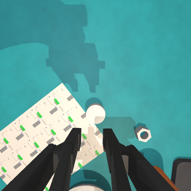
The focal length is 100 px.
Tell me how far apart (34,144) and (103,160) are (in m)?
0.189

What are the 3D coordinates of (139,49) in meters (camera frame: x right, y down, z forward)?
(0.108, -0.114, 0.241)

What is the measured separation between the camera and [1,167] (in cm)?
26.6

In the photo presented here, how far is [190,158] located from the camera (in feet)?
0.852

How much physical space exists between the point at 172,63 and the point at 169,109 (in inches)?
4.57

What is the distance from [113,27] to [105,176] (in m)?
0.387

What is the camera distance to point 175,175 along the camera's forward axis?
0.252 metres

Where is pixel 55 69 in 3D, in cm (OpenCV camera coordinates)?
(-10.1, -6.5, 24.6)

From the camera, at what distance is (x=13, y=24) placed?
0.239m

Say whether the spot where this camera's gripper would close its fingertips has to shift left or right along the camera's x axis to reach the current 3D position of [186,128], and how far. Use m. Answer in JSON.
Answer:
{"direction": "right", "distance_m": 0.242}

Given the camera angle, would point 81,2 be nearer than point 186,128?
Yes

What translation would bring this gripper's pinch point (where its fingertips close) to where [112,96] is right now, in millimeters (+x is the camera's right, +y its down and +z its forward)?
(49, -53, 118)

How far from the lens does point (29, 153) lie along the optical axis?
10.33 inches

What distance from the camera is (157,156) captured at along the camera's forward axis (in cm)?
26.0

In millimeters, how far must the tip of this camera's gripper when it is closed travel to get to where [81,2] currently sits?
296

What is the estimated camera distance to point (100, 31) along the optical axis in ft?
0.782

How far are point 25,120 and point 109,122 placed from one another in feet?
0.725

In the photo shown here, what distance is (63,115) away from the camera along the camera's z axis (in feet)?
0.833

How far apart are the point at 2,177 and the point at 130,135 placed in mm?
368

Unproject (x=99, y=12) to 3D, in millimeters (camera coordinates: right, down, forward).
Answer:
(10, -201, 235)

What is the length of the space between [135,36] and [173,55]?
4.17 inches

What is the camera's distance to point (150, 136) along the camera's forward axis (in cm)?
23.9
